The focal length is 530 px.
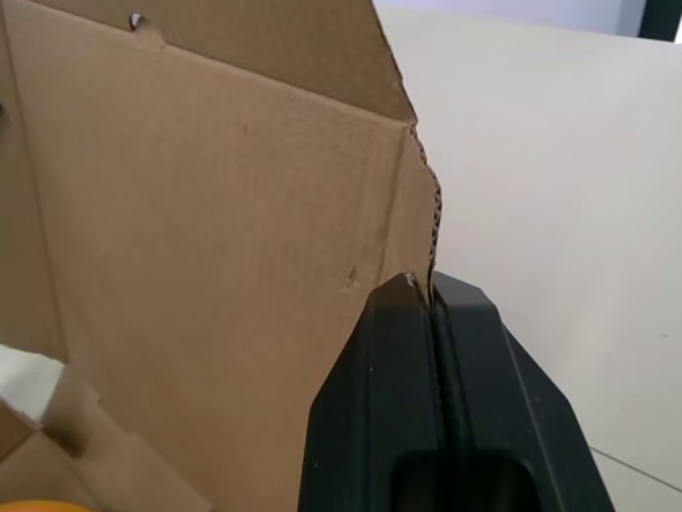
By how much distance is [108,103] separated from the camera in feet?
0.515

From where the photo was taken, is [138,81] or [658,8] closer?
[138,81]

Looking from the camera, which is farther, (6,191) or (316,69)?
(6,191)

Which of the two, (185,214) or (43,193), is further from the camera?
(43,193)

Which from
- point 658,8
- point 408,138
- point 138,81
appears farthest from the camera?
point 658,8

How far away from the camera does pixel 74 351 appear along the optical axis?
0.809 ft

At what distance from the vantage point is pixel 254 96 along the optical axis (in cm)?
11.5

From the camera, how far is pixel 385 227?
104 millimetres

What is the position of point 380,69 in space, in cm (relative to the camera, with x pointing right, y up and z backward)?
(0.7, 3.3, -9.2)

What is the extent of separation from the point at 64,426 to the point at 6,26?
0.179 metres

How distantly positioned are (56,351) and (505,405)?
9.55 inches

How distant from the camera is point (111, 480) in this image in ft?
0.785

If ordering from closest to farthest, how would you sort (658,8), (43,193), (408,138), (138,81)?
(408,138) → (138,81) → (43,193) → (658,8)

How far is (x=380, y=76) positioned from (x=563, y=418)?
0.063m

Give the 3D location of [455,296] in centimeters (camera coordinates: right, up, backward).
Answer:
(1.7, -0.6, -7.9)

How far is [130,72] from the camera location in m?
0.145

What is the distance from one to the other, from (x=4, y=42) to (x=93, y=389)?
0.502 feet

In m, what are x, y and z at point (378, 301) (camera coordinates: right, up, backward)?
(0.006, -0.007, -0.081)

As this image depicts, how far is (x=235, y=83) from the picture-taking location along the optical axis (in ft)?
0.385

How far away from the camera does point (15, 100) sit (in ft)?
0.658

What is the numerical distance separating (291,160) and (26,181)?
152mm

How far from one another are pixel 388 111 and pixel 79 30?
0.360 ft

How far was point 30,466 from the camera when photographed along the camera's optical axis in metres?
0.247
